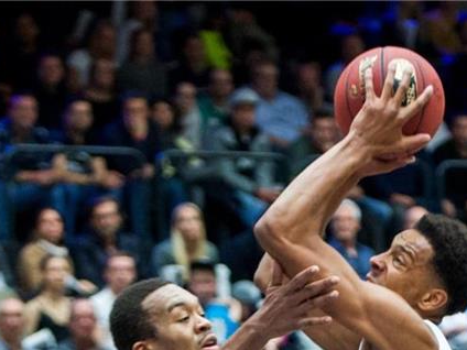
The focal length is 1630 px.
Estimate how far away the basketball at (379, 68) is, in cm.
514.1
